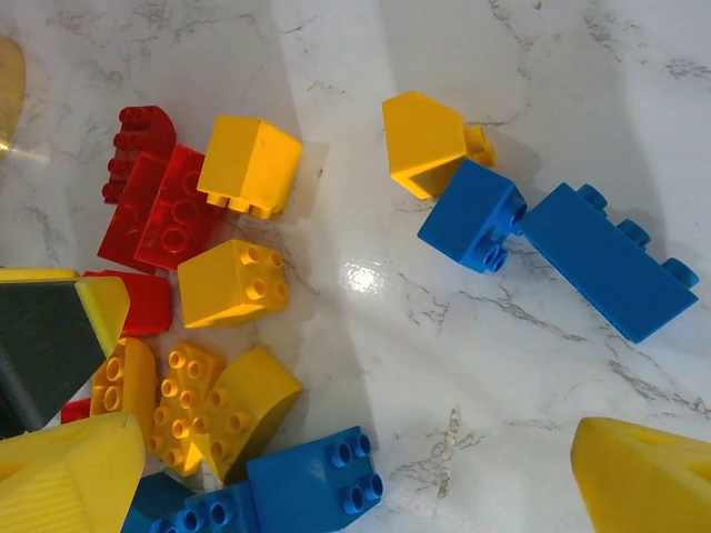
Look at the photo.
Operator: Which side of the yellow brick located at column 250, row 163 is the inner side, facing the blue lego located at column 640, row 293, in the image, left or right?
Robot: right
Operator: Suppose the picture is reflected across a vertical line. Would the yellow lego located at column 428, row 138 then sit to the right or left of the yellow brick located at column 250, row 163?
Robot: left
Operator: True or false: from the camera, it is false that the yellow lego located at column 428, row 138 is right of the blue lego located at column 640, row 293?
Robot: true
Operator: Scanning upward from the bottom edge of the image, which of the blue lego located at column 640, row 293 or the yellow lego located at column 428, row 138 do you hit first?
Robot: the blue lego
